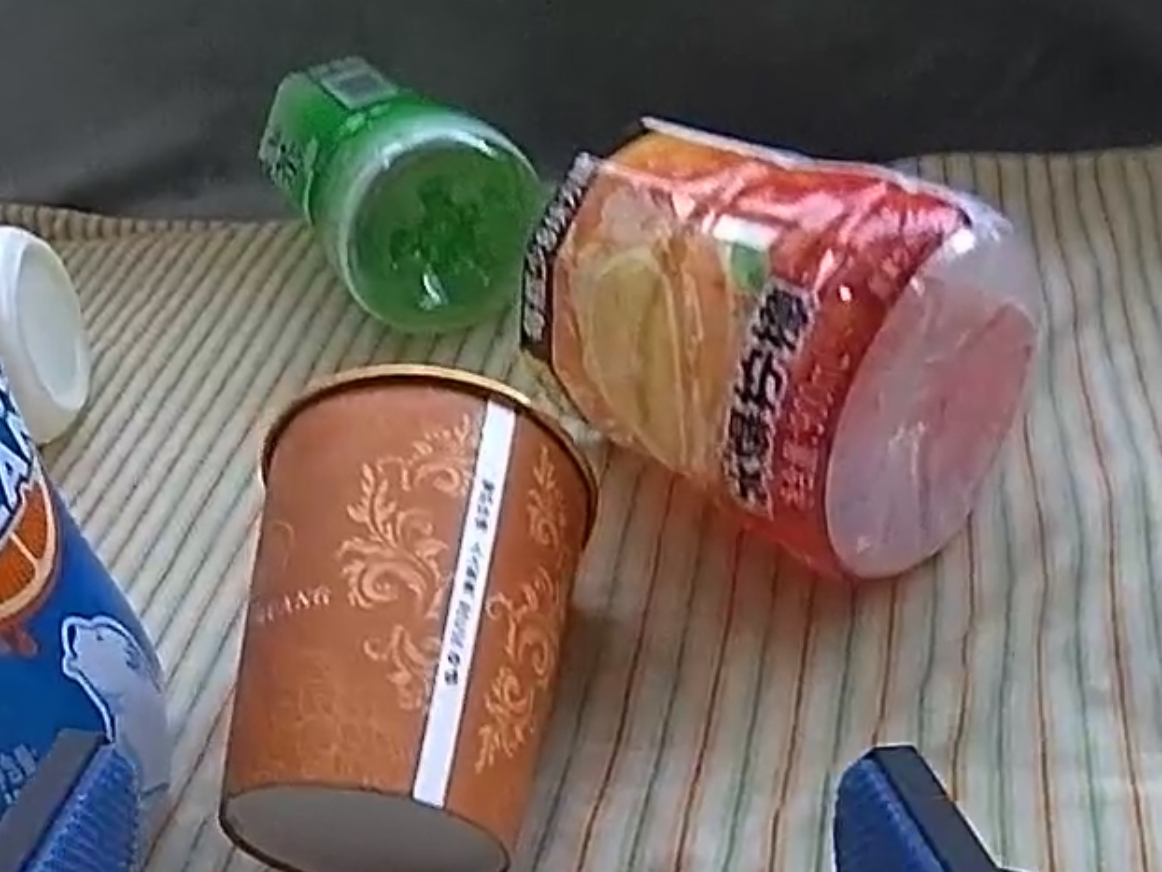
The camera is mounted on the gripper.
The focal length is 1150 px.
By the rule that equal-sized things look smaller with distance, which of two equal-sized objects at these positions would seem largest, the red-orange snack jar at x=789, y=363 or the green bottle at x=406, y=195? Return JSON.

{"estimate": "the red-orange snack jar"}

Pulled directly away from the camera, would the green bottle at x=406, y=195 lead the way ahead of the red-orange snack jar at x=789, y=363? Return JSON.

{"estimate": "yes"}

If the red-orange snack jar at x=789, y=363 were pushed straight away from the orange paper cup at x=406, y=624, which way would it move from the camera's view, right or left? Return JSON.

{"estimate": "right"}

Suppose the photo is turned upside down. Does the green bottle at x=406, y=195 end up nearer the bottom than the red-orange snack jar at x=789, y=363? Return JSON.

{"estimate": "yes"}

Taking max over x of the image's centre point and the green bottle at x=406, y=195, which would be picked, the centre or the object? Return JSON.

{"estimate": "the centre"}

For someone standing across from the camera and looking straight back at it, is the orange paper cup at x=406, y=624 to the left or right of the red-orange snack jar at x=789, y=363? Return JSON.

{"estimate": "right"}

